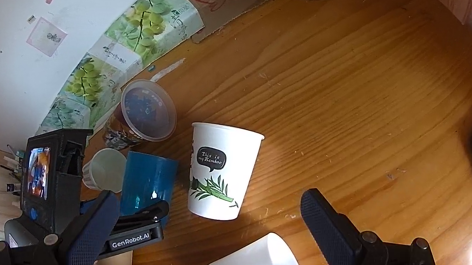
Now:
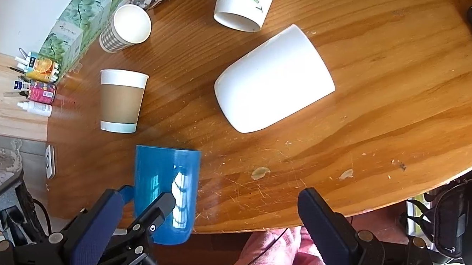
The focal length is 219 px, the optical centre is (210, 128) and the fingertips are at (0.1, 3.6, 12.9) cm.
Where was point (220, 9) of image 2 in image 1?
[193, 208]
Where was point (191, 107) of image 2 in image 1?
out of view
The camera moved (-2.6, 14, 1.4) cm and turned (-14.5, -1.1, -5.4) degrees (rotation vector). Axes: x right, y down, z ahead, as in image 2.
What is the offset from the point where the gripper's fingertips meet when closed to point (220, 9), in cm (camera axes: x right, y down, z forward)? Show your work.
In image 1: (193, 208)
Lens distortion: too large to triangulate
Depth by eye ≈ 19.3 cm
Right of the camera ≈ 1.0 cm
Down from the camera ≈ -11.7 cm
Offset = (right, down, depth) - fingertips = (1.0, -11.7, 19.3) - (0.1, 3.6, 12.9) = (0.9, -15.3, 6.4) cm
Would closing now pinch that exact spot? no
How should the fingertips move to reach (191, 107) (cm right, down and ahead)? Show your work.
In image 1: out of view, so can't triangulate
Depth by eye ≈ 25.9 cm
Right of the camera = (x - centre x) × depth / focal length = (191 - 210) × 25.9 / 219 = -2.2 cm
Down from the camera = (y - centre y) × depth / focal length = (107 - 128) × 25.9 / 219 = -2.5 cm
Offset = (right, down, depth) - fingertips = (-2.2, -2.5, 25.9) - (0.1, 3.6, 12.9) = (-2.3, -6.1, 13.0) cm
Would closing now pinch that exact spot? no
